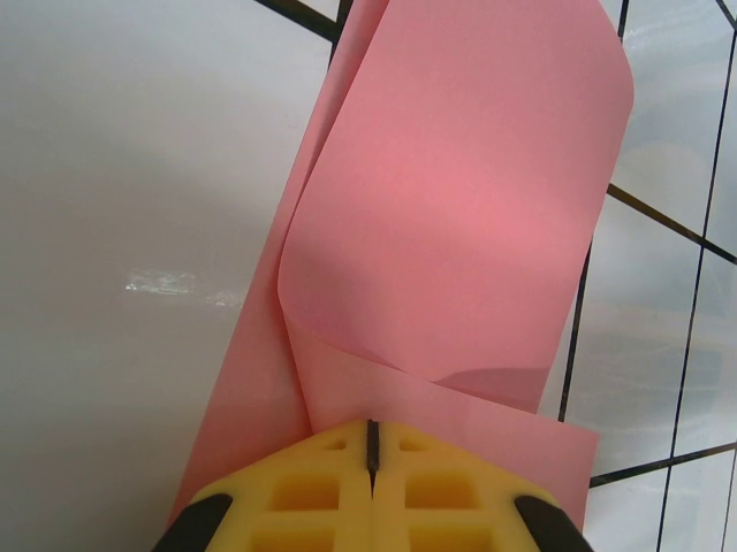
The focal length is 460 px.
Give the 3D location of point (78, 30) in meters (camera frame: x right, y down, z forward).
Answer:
(-0.039, -0.034, 0.061)

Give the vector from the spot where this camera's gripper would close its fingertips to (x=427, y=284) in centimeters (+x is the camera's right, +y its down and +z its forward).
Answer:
(1.2, -3.3, 0.8)

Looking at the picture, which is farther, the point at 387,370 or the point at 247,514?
the point at 387,370

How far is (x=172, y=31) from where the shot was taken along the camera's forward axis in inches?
2.68

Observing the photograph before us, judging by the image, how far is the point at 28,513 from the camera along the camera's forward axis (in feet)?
0.20

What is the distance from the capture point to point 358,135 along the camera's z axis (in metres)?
0.09

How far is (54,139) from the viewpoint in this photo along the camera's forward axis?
61 mm

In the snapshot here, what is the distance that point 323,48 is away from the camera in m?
0.08

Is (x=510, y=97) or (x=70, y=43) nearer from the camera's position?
(x=70, y=43)

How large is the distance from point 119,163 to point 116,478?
4.7 centimetres

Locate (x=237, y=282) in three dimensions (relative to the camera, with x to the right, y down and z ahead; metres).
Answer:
(-0.022, 0.001, 0.077)

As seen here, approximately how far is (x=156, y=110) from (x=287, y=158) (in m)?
0.02

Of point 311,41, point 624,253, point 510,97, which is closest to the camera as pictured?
point 311,41

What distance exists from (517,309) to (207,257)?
3.26 inches

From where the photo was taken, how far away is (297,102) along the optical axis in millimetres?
81

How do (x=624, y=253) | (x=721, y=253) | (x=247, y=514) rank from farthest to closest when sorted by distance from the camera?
(x=721, y=253) > (x=624, y=253) > (x=247, y=514)

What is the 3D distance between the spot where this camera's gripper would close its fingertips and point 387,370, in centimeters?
1.5

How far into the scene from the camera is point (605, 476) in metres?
0.16

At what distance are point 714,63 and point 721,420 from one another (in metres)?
0.18

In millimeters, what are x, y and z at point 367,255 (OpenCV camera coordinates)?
(0, -5, 91)

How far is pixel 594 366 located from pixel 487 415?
0.06 m

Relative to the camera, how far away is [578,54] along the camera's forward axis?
5.19 inches

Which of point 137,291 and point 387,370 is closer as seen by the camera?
point 137,291

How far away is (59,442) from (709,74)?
25.5cm

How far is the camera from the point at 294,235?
82 millimetres

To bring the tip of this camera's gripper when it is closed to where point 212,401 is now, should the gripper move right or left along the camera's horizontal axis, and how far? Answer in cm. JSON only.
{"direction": "left", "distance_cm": 2.7}

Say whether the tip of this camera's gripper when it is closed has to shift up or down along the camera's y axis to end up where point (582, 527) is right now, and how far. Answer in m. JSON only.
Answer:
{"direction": "down", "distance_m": 0.053}
